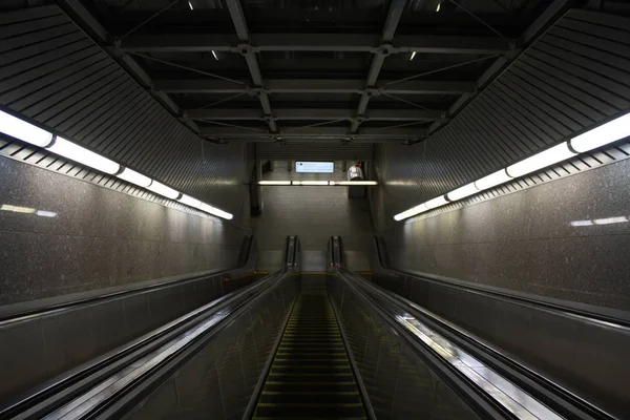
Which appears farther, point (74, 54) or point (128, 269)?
point (128, 269)

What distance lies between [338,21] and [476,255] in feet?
15.8

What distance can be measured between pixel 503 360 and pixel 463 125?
469 centimetres

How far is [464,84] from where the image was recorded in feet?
18.9

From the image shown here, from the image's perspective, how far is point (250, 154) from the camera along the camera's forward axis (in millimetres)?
16719

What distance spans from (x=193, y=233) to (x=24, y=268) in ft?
18.8

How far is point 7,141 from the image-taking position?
3.77 meters

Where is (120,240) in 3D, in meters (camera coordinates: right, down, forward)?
(-3.10, 0.49, 6.18)

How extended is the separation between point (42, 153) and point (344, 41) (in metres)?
3.66

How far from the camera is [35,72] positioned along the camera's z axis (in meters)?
3.63

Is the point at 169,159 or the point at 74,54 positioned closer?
the point at 74,54

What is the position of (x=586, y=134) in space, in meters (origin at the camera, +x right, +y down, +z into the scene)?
(2.48, -0.69, 3.55)

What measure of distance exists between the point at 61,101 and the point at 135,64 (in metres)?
1.28

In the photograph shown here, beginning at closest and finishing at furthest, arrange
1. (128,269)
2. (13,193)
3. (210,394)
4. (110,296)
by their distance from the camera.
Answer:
(210,394), (13,193), (110,296), (128,269)

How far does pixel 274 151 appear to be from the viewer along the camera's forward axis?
16906mm

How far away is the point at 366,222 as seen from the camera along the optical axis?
20656 mm

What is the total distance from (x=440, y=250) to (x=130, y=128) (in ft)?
22.8

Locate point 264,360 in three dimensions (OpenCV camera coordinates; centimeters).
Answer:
(-59, 176, 454)

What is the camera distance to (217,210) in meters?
10.7

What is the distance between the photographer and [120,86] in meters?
5.17

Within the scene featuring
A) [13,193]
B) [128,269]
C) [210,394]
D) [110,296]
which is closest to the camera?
[210,394]

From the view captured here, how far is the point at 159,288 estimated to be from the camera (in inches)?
260

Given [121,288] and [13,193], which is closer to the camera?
[13,193]
